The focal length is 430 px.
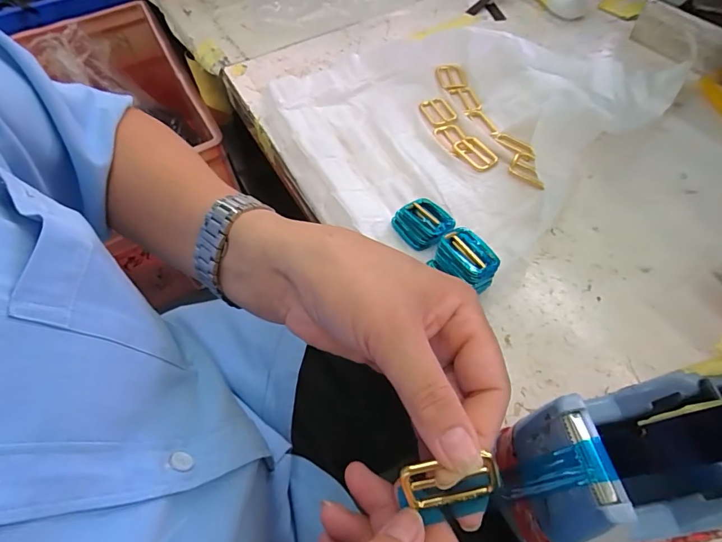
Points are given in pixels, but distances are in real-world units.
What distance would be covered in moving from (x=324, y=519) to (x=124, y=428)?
105 millimetres

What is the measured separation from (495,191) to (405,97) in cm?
17.6

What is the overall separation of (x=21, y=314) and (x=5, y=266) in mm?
22

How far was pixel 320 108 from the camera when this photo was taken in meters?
0.491

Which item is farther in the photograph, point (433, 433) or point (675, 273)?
point (675, 273)

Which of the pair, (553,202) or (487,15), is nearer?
(553,202)

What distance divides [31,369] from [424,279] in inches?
6.70

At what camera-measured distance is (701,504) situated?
20.6 cm

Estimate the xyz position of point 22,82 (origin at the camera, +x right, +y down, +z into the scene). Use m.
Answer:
(-0.201, -0.112, 0.257)

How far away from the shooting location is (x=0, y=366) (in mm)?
155

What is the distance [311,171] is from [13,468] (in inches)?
13.20

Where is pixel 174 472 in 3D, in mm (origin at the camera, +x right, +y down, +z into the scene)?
(-90, 97, 208)

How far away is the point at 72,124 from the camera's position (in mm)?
286

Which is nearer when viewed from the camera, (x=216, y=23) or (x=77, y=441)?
(x=77, y=441)

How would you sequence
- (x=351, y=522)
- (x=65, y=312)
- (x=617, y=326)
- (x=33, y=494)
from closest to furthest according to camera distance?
(x=33, y=494)
(x=65, y=312)
(x=351, y=522)
(x=617, y=326)

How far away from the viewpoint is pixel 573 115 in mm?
397

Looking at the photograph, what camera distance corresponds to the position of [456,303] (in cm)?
21.9

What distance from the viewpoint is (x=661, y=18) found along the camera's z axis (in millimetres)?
511

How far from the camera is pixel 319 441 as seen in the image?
0.361 metres

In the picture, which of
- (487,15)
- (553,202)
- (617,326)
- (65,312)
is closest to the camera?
(65,312)

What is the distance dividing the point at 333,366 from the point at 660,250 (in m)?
0.300

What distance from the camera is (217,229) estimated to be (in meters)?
0.247

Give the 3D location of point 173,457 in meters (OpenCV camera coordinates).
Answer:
(-0.093, 0.092, 0.213)
